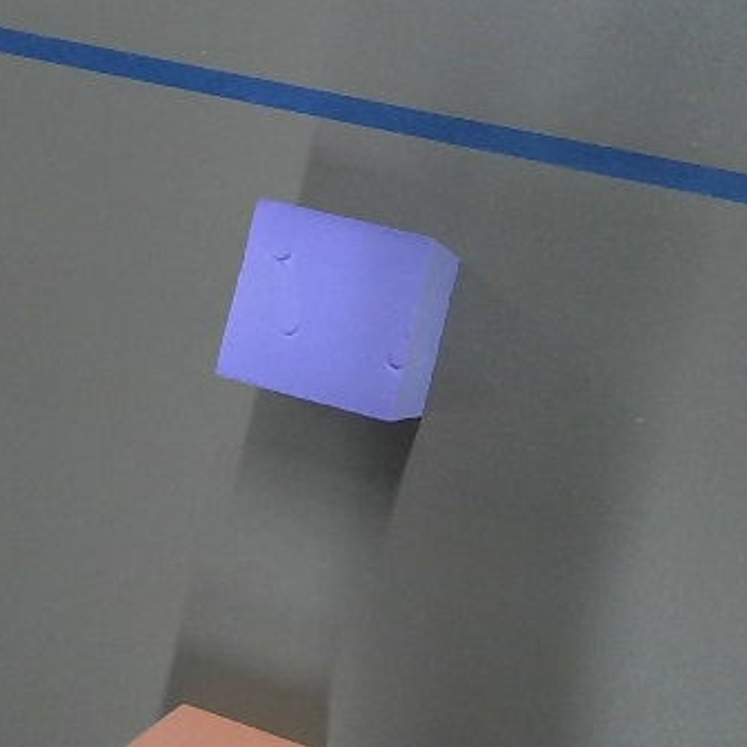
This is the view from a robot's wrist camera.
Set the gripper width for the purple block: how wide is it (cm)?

Around 7.3 centimeters

